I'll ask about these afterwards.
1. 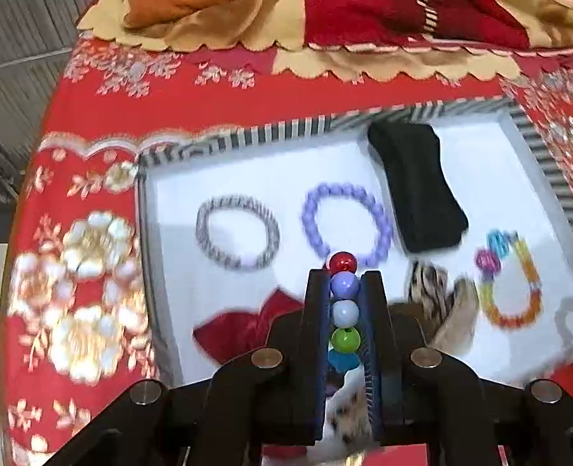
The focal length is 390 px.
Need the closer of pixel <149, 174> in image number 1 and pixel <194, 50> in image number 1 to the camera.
Pixel <149, 174> in image number 1.
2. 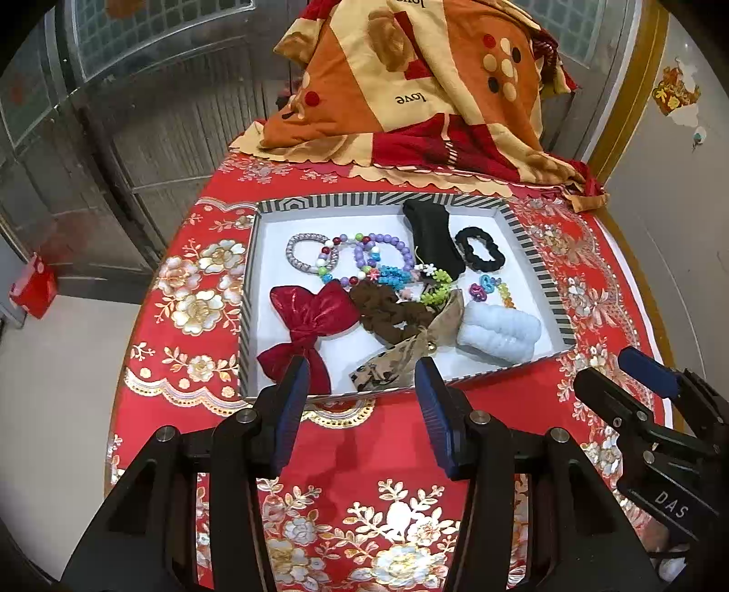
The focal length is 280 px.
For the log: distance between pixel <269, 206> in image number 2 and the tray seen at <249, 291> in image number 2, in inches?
About 4.6 inches.
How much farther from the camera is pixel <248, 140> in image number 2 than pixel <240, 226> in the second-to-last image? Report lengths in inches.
5.9 inches.
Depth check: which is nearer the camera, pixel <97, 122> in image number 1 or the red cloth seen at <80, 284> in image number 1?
The red cloth seen at <80, 284> in image number 1.
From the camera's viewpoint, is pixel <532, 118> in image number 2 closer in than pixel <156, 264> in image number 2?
Yes.
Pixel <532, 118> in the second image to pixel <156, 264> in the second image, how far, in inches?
About 60.4 inches.
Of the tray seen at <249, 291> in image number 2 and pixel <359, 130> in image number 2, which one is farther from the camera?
Pixel <359, 130> in image number 2.
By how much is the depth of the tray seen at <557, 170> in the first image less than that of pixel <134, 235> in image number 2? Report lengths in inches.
24.3 inches.
